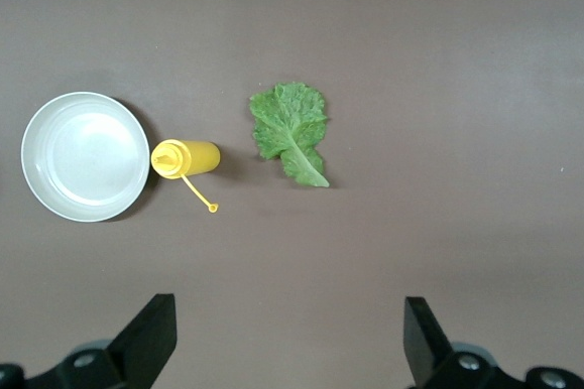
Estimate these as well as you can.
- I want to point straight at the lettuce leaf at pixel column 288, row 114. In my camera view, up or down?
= up
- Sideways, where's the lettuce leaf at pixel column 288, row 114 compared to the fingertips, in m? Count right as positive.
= -0.030
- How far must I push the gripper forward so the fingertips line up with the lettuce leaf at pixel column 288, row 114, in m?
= 0.431
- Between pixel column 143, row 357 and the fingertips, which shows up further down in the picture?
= pixel column 143, row 357
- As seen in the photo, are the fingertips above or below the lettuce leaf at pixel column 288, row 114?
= below
